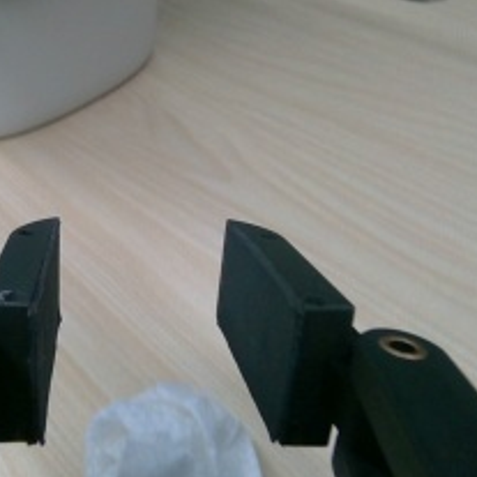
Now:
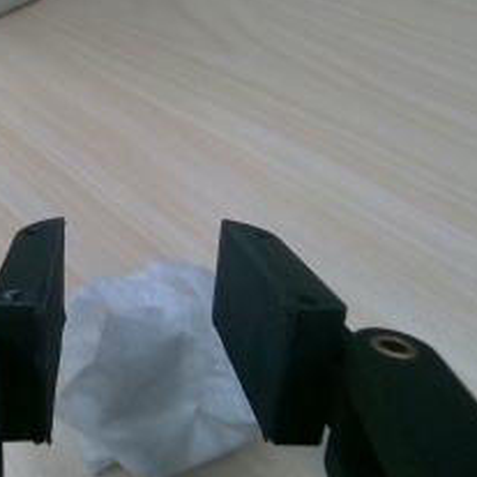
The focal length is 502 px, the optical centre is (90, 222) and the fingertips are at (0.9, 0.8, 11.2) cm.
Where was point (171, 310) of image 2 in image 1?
[176, 434]
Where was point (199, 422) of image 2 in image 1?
out of view
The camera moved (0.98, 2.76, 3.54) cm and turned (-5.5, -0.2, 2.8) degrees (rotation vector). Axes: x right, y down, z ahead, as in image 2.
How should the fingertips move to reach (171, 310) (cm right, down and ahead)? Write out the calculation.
In image 1: (176, 434)
Lens distortion: small
Corrected for the turn = (176, 434) rotated by (5.5, 0.2, -2.8) degrees = (184, 375)
Shift in y = 375 - 310 = 65 px
Pixels from centre = 375 - 222 = 153 px
Depth = (focal length * move down - pixels from centre * move ahead) / shift = (502 * 2.76 - 153 * 3.54) / 65 = (1385.52 - 541.62) / 65 = 843.9 / 65 = 13.0 cm
Right of the camera = (x - centre x) * depth / focal length = (171 - 90) * 13.0 / 502 = 2.1 cm
Down from the camera = (y - centre y) * depth / focal length = (310 - 222) * 13.0 / 502 = 2.3 cm
From the fingertips = (right, down, depth) - fingertips = (2.1, 2.3, 13.0) - (0.9, 0.8, 11.2) = (1.2, 1.5, 1.8) cm
Between the fingers? no
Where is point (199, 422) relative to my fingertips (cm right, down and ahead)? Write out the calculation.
In image 1: out of view, so can't triangulate
Depth by eye ≈ 13.2 cm
Right of the camera = (x - centre x) * depth / focal length = (199 - 90) * 13.2 / 502 = 2.9 cm
Down from the camera = (y - centre y) * depth / focal length = (422 - 222) * 13.2 / 502 = 5.3 cm
From the fingertips = (right, down, depth) - fingertips = (2.9, 5.3, 13.2) - (0.9, 0.8, 11.2) = (2.0, 4.5, 2.0) cm
Between the fingers? no
